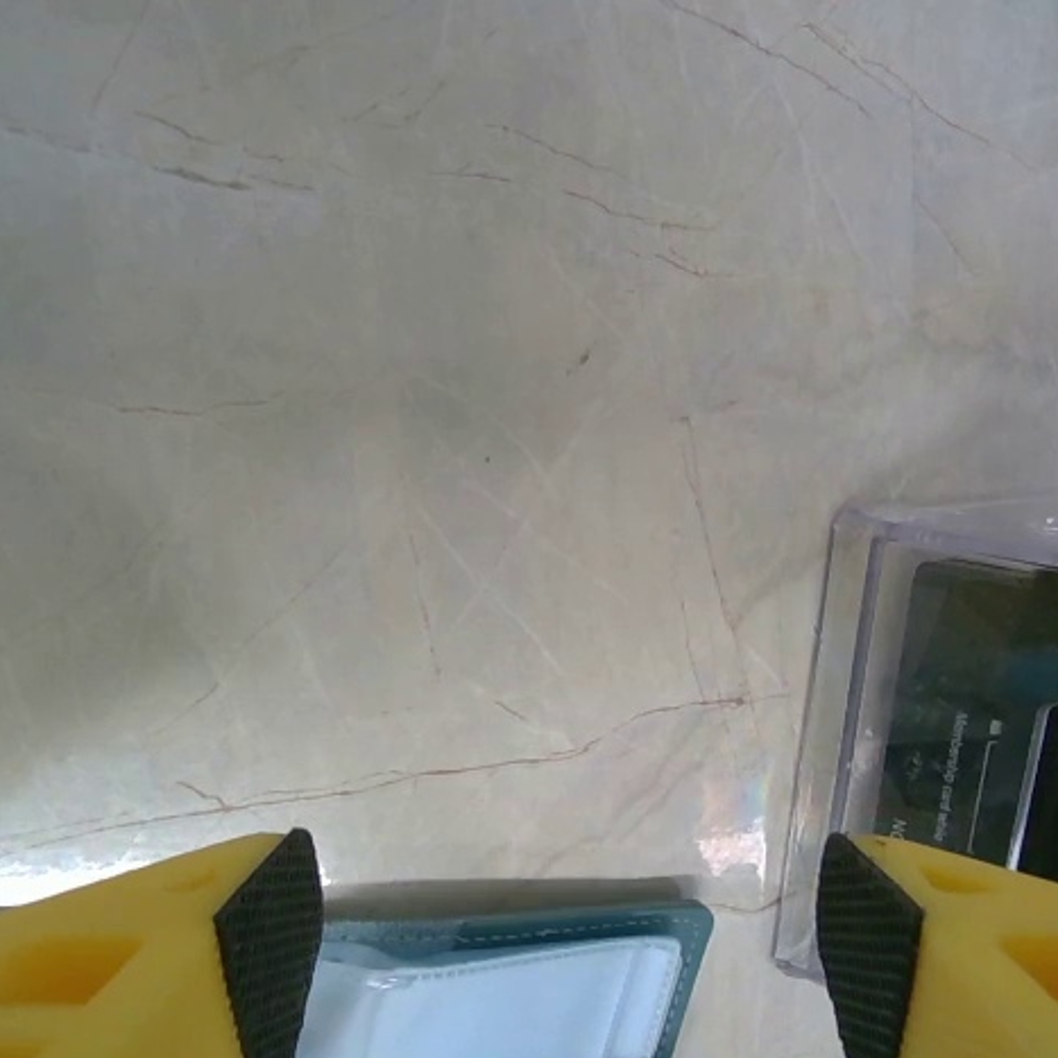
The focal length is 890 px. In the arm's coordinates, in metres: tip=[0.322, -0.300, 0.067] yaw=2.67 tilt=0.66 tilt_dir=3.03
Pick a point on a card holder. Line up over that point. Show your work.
Card holder: pixel (510, 986)
Spot straight below the gripper: (376, 726)
Offset right in the picture ≈ 0.018 m
Offset up in the picture ≈ -0.050 m
Picture right, in the arm's axes = (cos(yaw), sin(yaw)) = (cos(2.67), sin(2.67)) = (-0.891, 0.454)
Picture up, in the arm's axes = (-sin(yaw), cos(yaw)) = (-0.454, -0.891)
Move = offset right × picture right + offset up × picture up = 0.018 × (-0.891, 0.454) + (-0.050) × (-0.454, -0.891) = (0.007, 0.053) m
Goal = tip + move = (0.322, -0.300) + (0.007, 0.053) = (0.329, -0.247) m
Distance to move = √(0.007² + 0.053²) = 0.053 m
Lined up to begin with (within 0.02 m)? 0.053 ≥ 0.02, so no
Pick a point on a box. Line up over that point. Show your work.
Box: pixel (916, 683)
Spot straight below the gripper: (376, 726)
Offset right in the picture ≈ 0.108 m
Offset up in the picture ≈ -0.014 m, ignoring height (the point only appears above the landing spot because of the viewpoint)
Picture right, in the arm's axes = (cos(yaw), sin(yaw)) = (cos(2.67), sin(2.67)) = (-0.891, 0.454)
Picture up, in the arm's axes = (-sin(yaw), cos(yaw)) = (-0.454, -0.891)
Move = offset right × picture right + offset up × picture up = 0.108 × (-0.891, 0.454) + (-0.014) × (-0.454, -0.891) = (-0.090, 0.062) m
Goal = tip + move = (0.322, -0.300) + (-0.090, 0.062) = (0.232, -0.238) m
Distance to move = √((-0.090)² + 0.062²) = 0.109 m
Lined up to begin with (within 0.02 m)? 0.109 ≥ 0.02, so no
